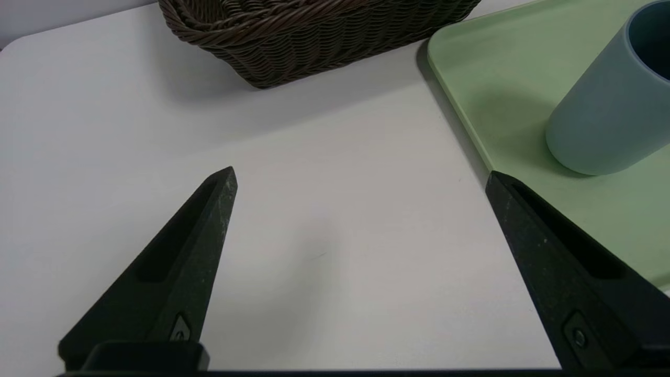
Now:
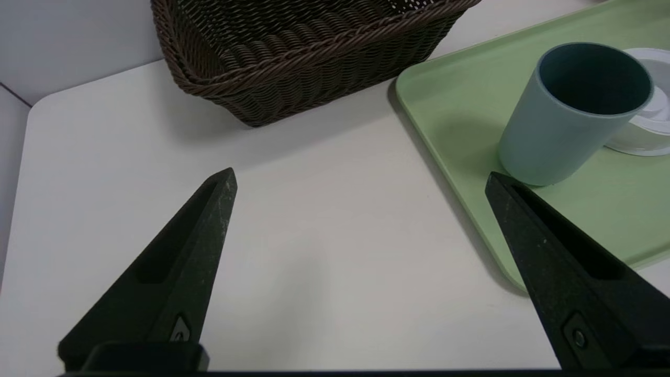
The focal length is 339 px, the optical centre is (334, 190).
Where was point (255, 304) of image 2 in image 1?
[257, 294]
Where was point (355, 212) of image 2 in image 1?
[375, 194]
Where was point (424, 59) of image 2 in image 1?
[461, 19]
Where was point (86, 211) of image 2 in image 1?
[66, 176]
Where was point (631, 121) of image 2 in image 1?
out of view
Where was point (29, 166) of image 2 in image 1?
[1, 120]
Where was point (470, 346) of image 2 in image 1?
[502, 356]
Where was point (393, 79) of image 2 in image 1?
[425, 41]
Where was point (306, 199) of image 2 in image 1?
[319, 175]
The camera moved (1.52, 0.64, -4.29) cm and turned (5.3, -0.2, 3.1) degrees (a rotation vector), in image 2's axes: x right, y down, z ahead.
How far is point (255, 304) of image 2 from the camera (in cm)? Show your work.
In image 1: (257, 294)
Lens distortion: small
Corrected for the turn = (257, 294) rotated by (-5.3, 0.2, -3.1) degrees = (262, 333)
Disparity in y = 333 - 304 = 29 px
Pixels from centre = 333 - 190 = 143 px
Depth = (focal length · move down - pixels from centre · move ahead) / disparity = (339 · 0.64 - 143 · (-4.29)) / 29 = (216.96 - (-613.47)) / 29 = 830.43 / 29 = 28.6 cm
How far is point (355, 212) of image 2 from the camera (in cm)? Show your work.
In image 1: (375, 194)
Lens distortion: small
Corrected for the turn = (375, 194) rotated by (-5.3, 0.2, -3.1) degrees = (377, 223)
Disparity in x = 377 - 355 = 22 px
Pixels from centre = 377 - 334 = 43 px
Depth = (focal length · move right - pixels from centre · move ahead) / disparity = (339 · 1.52 - 43 · (-4.29)) / 22 = (515.28 - (-184.47)) / 22 = 699.75 / 22 = 31.8 cm
